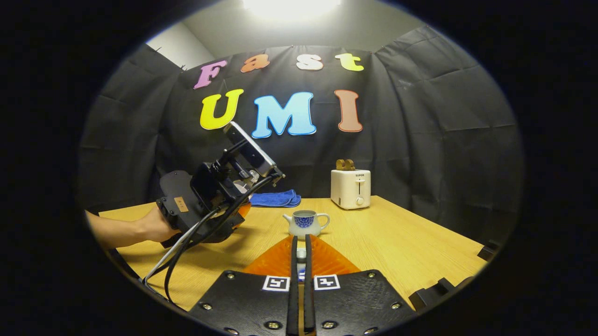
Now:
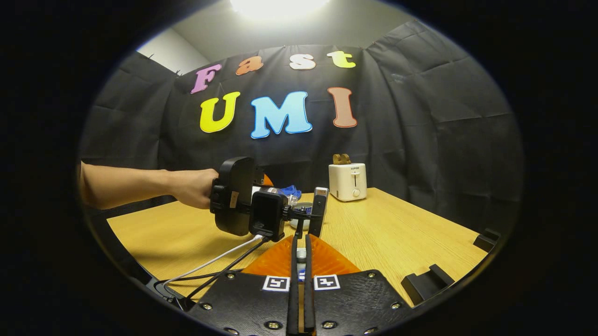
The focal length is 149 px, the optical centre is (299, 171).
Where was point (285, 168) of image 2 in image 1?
[285, 171]
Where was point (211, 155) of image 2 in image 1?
[209, 153]
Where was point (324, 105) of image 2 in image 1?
[329, 108]
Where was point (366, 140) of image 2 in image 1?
[371, 146]
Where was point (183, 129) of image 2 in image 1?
[183, 124]
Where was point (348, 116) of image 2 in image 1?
[353, 121]
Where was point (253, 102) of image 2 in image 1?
[256, 101]
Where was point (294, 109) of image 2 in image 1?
[298, 110]
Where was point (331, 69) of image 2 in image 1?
[338, 71]
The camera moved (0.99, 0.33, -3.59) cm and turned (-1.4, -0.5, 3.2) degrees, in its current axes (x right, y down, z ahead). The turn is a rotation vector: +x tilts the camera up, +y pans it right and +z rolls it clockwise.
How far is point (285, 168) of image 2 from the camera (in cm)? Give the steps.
Same point in image 1: (285, 171)
Lens distortion: small
With the camera's turn undone = (285, 171) rotated by (1.4, 0.5, -3.2) degrees = (286, 168)
Shift in x = 286 − 285 = 1 px, too small to triangulate
Depth ≈ 79.9 cm
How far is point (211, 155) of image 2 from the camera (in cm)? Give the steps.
Same point in image 1: (209, 153)
Lens distortion: too large to triangulate
Depth ≈ 78.5 cm
